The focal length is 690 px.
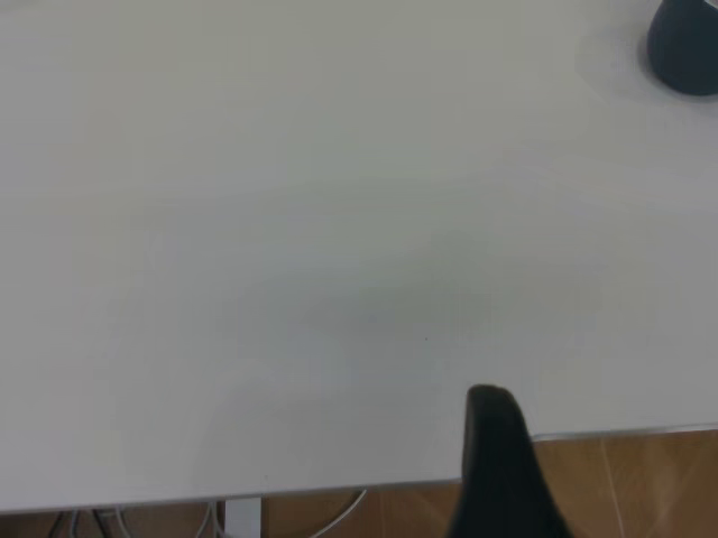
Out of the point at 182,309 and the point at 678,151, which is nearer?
the point at 182,309

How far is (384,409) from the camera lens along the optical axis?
46.5cm

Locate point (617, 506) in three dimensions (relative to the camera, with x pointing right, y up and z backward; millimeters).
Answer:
(506, -464, -1401)

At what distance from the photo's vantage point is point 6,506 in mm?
439

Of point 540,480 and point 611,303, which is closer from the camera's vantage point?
point 540,480

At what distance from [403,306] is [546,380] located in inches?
4.40

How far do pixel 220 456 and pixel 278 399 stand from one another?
0.052 metres

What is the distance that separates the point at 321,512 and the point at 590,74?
1.055 metres

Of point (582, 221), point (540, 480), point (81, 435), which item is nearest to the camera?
point (540, 480)

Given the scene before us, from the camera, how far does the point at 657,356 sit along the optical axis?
18.96 inches

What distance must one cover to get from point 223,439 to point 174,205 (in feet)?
0.624

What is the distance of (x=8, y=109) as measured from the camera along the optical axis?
577 mm

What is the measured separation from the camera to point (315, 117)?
573mm

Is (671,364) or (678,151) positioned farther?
(678,151)

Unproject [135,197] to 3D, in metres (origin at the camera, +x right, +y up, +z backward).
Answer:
(-0.180, 0.062, -0.539)

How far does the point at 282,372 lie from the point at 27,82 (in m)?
0.346

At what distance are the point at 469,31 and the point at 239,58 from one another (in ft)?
0.670

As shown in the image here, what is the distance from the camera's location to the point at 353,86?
0.588 meters

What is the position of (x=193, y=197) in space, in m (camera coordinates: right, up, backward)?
(-0.135, 0.062, -0.539)

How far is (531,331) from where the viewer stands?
490mm

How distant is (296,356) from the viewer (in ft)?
1.579

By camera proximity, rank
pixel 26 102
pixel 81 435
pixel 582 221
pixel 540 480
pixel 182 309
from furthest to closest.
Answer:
pixel 26 102 > pixel 582 221 > pixel 182 309 > pixel 81 435 > pixel 540 480

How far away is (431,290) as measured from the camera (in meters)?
0.504
